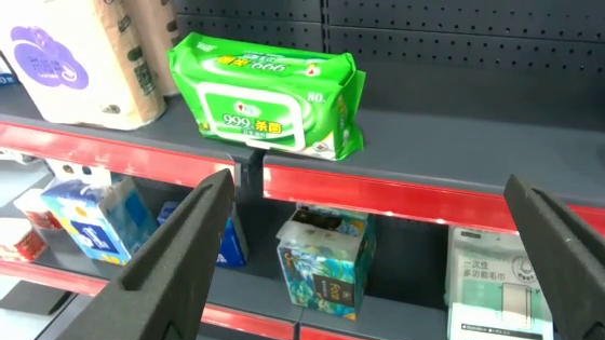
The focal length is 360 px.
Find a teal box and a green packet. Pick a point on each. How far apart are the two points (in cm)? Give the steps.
Teal box: pixel (104, 216), depth ~ 70.6 cm
Green packet: pixel (272, 96), depth ~ 34.5 cm
Offset across the image ~ 42.4 cm
Depth offset = 70.6 - 34.5 = 36.1 cm
Total distance = sqrt(offset across the image**2 + depth offset**2) = sqrt(42.4**2 + 36.1**2) = 55.7 cm
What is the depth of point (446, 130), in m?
0.448
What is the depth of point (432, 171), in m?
0.383
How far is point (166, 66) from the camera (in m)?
0.494
